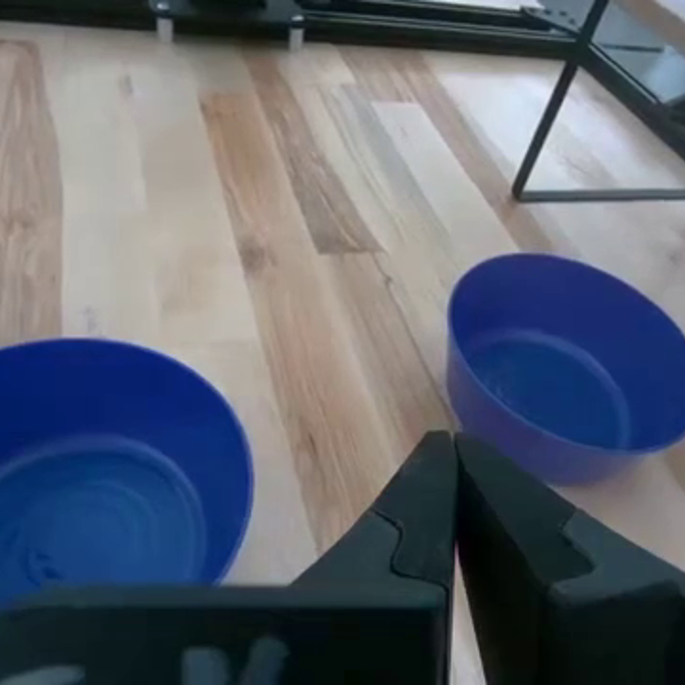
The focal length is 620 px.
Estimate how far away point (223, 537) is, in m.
0.207
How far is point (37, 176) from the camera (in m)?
0.340
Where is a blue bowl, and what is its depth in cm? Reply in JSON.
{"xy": [573, 377], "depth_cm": 31.5}
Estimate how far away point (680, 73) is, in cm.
57.1
